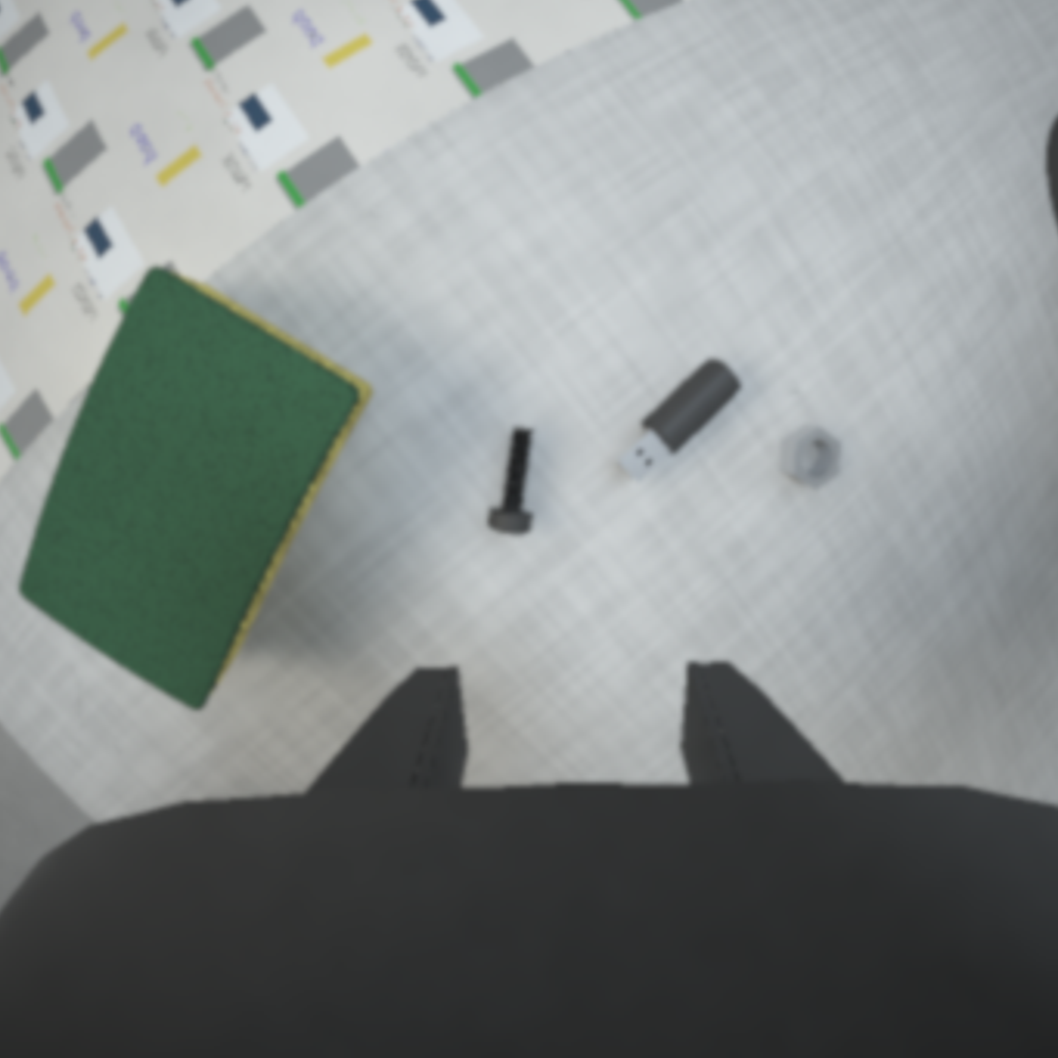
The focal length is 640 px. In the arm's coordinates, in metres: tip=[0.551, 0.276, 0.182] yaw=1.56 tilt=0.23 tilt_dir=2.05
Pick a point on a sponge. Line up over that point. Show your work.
Sponge: pixel (184, 482)
Going straight down, the gripper lands at: (504, 547)
Error right in the picture ≈ -0.070 m
Error up in the picture ≈ 0.026 m
Picture right, in the arm's axes = (cos(yaw), sin(yaw)) = (cos(1.56), sin(1.56)) = (0.011, 1.000)
Picture up, in the arm's axes = (-sin(yaw), cos(yaw)) = (-1.000, 0.011)
Move = error right × picture right + error up × picture up = -0.070 × (0.011, 1.000) + 0.026 × (-1.000, 0.011) = (-0.027, -0.070) m
Target = tip + move = (0.551, 0.276) + (-0.027, -0.070) = (0.524, 0.206) m
Distance to move = √((-0.027)² + (-0.070)²) = 0.075 m
Lined up already (within 0.02 m)? 0.075 ≥ 0.02, so no
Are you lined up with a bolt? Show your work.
Bolt: pixel (513, 488)
Going straight down, the gripper lands at: (504, 547)
Error right in the picture ≈ 0.003 m
Error up in the picture ≈ 0.017 m
Picture right, in the arm's axes = (cos(yaw), sin(yaw)) = (cos(1.56), sin(1.56)) = (0.011, 1.000)
Picture up, in the arm's axes = (-sin(yaw), cos(yaw)) = (-1.000, 0.011)
Move = error right × picture right + error up × picture up = 0.003 × (0.011, 1.000) + 0.017 × (-1.000, 0.011) = (-0.017, 0.003) m
Target = tip + move = (0.551, 0.276) + (-0.017, 0.003) = (0.534, 0.279) m
Distance to move = √((-0.017)² + 0.003²) = 0.017 m
Lined up (within 0.02 m)? 0.017 < 0.02, so yes
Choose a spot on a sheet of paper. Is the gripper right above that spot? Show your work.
Sheet of paper: pixel (165, 103)
Going straight down, the gripper lands at: (504, 547)
Error right in the picture ≈ -0.092 m
Error up in the picture ≈ 0.126 m
Picture right, in the arm's axes = (cos(yaw), sin(yaw)) = (cos(1.56), sin(1.56)) = (0.011, 1.000)
Picture up, in the arm's axes = (-sin(yaw), cos(yaw)) = (-1.000, 0.011)
Move = error right × picture right + error up × picture up = -0.092 × (0.011, 1.000) + 0.126 × (-1.000, 0.011) = (-0.127, -0.091) m
Target = tip + move = (0.551, 0.276) + (-0.127, -0.091) = (0.424, 0.185) m
Distance to move = √((-0.127)² + (-0.091)²) = 0.156 m
Lined up (within 0.02 m)? 0.156 ≥ 0.02, so no
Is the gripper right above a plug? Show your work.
Plug: pixel (681, 417)
Going straight down, the gripper lands at: (504, 547)
Error right in the picture ≈ 0.045 m
Error up in the picture ≈ 0.034 m
Picture right, in the arm's axes = (cos(yaw), sin(yaw)) = (cos(1.56), sin(1.56)) = (0.011, 1.000)
Picture up, in the arm's axes = (-sin(yaw), cos(yaw)) = (-1.000, 0.011)
Move = error right × picture right + error up × picture up = 0.045 × (0.011, 1.000) + 0.034 × (-1.000, 0.011) = (-0.034, 0.045) m
Target = tip + move = (0.551, 0.276) + (-0.034, 0.045) = (0.517, 0.321) m
Distance to move = √((-0.034)² + 0.045²) = 0.056 m
Lined up (within 0.02 m)? 0.056 ≥ 0.02, so no
